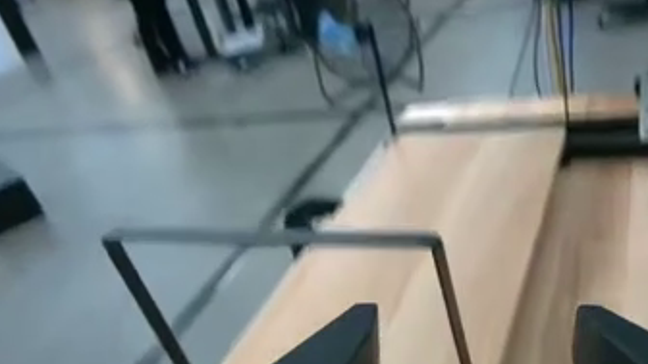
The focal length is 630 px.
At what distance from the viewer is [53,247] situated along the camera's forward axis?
2.855 m

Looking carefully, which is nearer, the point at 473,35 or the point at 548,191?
the point at 548,191

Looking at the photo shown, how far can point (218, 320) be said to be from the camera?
2.055 meters

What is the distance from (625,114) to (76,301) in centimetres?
219.0

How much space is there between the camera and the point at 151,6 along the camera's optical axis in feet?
14.017

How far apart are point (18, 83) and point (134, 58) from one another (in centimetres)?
99.0

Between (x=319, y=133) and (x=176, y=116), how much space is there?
3.841 feet

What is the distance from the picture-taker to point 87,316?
2.298 metres

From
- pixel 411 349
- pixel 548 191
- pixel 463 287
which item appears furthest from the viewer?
pixel 548 191

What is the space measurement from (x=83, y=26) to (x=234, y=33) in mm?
2207

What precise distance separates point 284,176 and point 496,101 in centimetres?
210.6

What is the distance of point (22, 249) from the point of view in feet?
9.561

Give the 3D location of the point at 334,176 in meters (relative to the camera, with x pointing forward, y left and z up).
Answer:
(2.758, -0.058, 0.022)

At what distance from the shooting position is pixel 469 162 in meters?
0.627

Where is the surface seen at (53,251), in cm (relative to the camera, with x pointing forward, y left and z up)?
(281.8, 112.1, -30.0)

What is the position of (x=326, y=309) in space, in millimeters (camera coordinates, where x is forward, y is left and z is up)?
(479, -4, -98)

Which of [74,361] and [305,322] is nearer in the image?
[305,322]

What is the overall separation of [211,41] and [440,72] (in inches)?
75.19

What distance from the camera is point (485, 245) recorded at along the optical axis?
49.4cm

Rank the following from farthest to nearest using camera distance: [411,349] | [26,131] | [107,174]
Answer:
[26,131]
[107,174]
[411,349]

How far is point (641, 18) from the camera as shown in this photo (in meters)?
3.407

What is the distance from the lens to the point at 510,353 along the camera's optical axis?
43.9cm

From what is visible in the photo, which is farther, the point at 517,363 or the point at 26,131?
the point at 26,131
